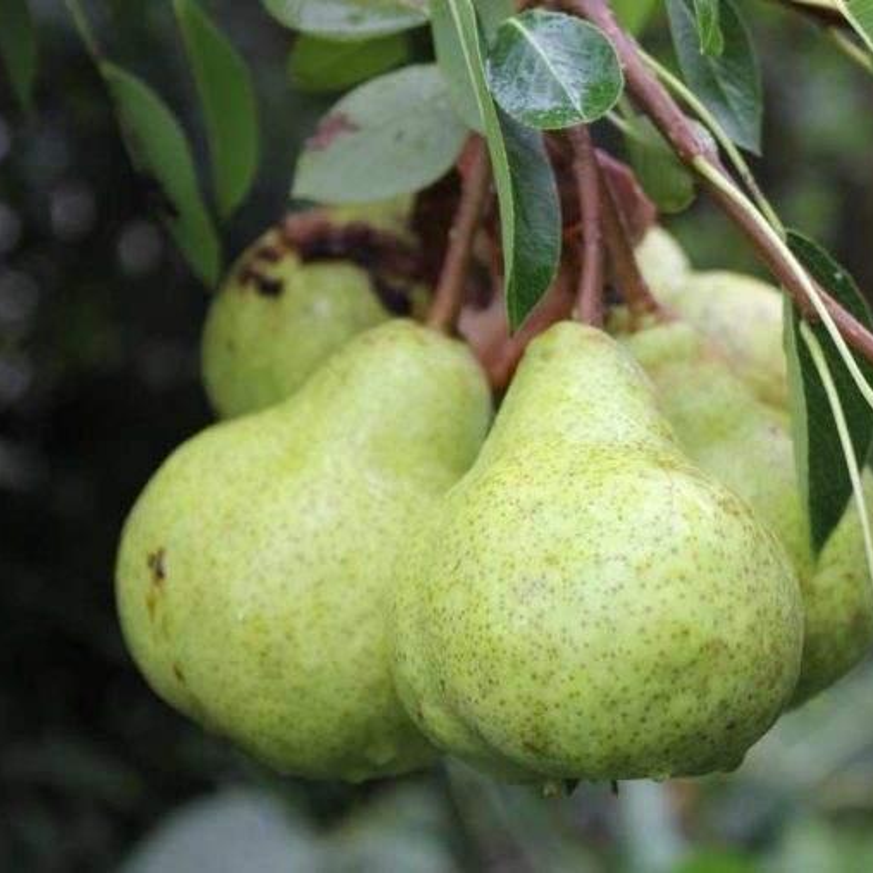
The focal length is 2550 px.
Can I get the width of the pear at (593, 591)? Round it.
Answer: Looks like 8 centimetres.
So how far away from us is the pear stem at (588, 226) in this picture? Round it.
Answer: It's roughly 56 centimetres from the lens.
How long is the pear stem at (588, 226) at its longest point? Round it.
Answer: 4 centimetres, roughly.
